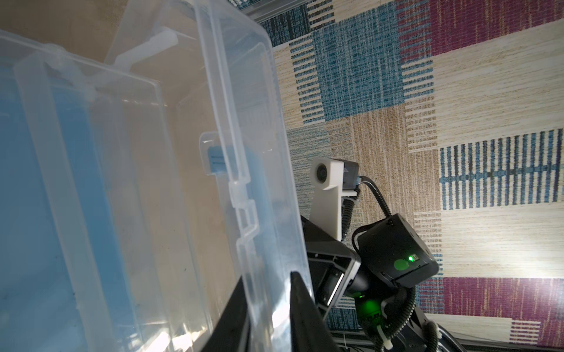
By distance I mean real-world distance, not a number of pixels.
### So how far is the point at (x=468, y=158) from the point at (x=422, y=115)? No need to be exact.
Approx. 148 mm

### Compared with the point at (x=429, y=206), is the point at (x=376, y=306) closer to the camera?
Yes

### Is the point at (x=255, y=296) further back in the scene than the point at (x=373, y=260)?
No

